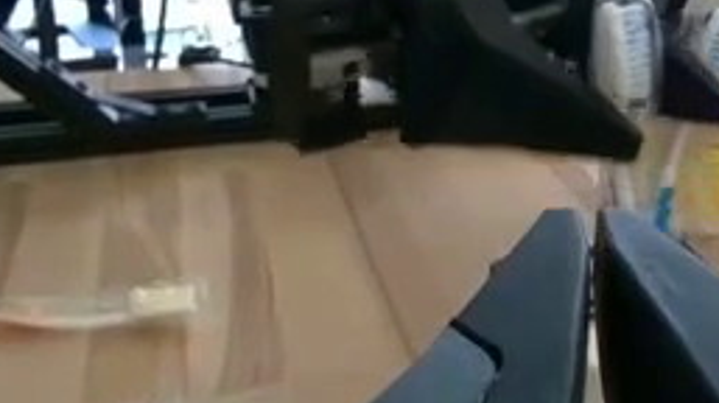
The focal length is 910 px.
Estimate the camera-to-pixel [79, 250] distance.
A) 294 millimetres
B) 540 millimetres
B) 540 millimetres
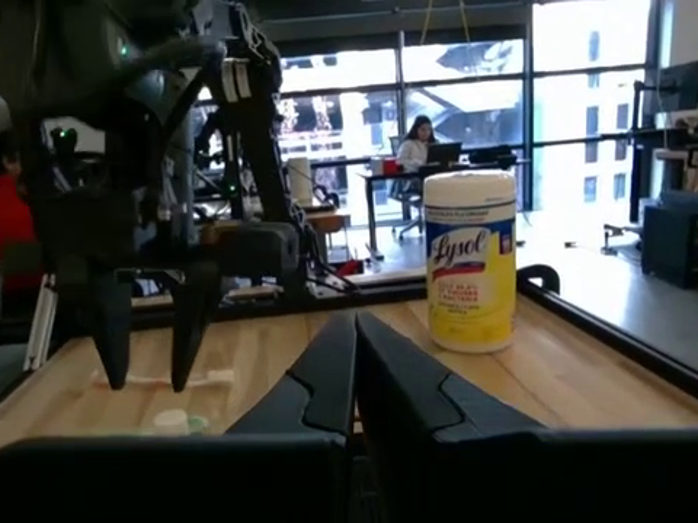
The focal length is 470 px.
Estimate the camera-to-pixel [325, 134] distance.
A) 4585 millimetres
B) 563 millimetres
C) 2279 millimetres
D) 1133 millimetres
A) 4585 millimetres
